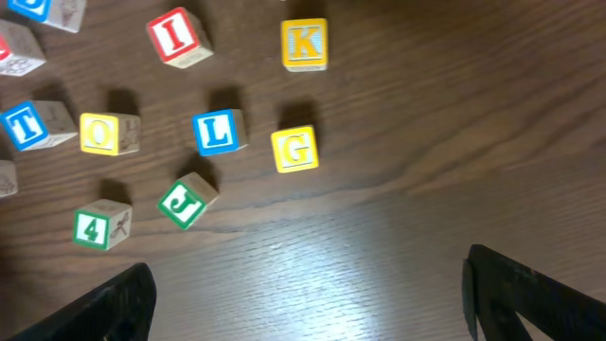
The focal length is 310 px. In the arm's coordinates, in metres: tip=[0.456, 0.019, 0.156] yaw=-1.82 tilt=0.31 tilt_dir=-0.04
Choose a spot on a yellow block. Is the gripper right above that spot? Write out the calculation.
Yellow block: at (294, 141)
Going straight down, the gripper lands at: (314, 186)
Error right in the image ≈ -0.014 m
Error up in the image ≈ 0.038 m
Image right, in the arm's axes = (cos(yaw), sin(yaw)) = (cos(-1.82), sin(-1.82)) = (-0.247, -0.969)
Image up, in the arm's axes = (-sin(yaw), cos(yaw)) = (0.969, -0.247)
Move = error right × image right + error up × image up = -0.014 × (-0.247, -0.969) + 0.038 × (0.969, -0.247) = (0.040, 0.004) m
Target = tip + move = (0.456, 0.019) + (0.040, 0.004) = (0.496, 0.023) m
Length of the move = √(0.040² + 0.004²) = 0.040 m
Lined up (within 0.02 m)? 0.040 ≥ 0.02, so no
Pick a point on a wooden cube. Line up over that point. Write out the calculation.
Wooden cube: at (177, 34)
Going straight down, the gripper lands at: (314, 186)
Error right in the image ≈ -0.096 m
Error up in the image ≈ 0.112 m
Image right, in the arm's axes = (cos(yaw), sin(yaw)) = (cos(-1.82), sin(-1.82)) = (-0.247, -0.969)
Image up, in the arm's axes = (-sin(yaw), cos(yaw)) = (0.969, -0.247)
Move = error right × image right + error up × image up = -0.096 × (-0.247, -0.969) + 0.112 × (0.969, -0.247) = (0.132, 0.065) m
Target = tip + move = (0.456, 0.019) + (0.132, 0.065) = (0.588, 0.084) m
Length of the move = √(0.132² + 0.065²) = 0.147 m
Lined up to begin with (within 0.02 m)? 0.147 ≥ 0.02, so no
